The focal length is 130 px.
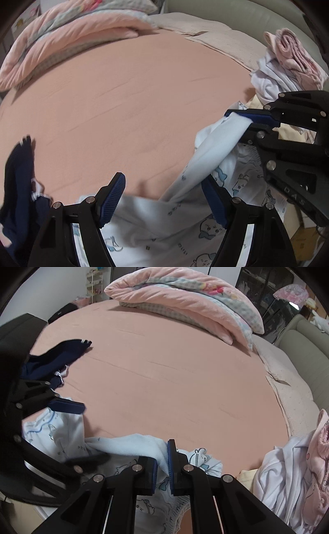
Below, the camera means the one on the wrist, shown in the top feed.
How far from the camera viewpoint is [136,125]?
0.182 metres

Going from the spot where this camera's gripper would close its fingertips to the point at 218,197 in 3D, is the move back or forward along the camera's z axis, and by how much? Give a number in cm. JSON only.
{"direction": "back", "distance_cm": 5.8}

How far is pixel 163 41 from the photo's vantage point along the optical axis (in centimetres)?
37.1

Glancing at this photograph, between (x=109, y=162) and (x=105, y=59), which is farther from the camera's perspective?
(x=105, y=59)

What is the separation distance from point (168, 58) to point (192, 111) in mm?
198

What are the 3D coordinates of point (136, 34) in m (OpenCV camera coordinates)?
(-0.118, -0.480, 0.412)

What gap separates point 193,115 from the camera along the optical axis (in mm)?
193

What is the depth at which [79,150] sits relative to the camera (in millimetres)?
162

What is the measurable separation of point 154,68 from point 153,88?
7.6cm

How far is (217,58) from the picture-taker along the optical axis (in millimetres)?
313

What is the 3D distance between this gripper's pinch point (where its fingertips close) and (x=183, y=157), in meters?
0.042

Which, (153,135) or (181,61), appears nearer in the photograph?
(153,135)

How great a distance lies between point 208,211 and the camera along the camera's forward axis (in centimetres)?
11.0

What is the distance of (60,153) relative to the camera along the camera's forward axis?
158 mm

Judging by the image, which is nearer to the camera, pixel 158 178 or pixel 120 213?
pixel 120 213

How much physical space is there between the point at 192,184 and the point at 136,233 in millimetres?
87

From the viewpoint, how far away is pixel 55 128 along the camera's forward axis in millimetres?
181

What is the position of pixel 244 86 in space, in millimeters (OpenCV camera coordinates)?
(204, -136, 246)

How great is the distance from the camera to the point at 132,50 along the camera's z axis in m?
0.322

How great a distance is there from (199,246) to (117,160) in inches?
5.89

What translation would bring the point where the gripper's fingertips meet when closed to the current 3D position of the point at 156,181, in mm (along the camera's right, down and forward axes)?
(-8, 15, 15)

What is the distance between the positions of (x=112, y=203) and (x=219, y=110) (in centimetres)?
20.7

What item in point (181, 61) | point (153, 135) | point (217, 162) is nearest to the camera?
point (217, 162)

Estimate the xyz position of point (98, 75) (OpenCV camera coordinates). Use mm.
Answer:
(-159, -160, 253)

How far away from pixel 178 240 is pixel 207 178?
0.085 meters

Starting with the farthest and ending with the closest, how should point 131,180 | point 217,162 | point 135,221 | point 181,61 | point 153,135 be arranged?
point 181,61
point 153,135
point 131,180
point 135,221
point 217,162

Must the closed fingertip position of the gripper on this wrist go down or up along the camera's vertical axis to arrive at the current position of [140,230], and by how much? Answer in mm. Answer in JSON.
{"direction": "down", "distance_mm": 66}
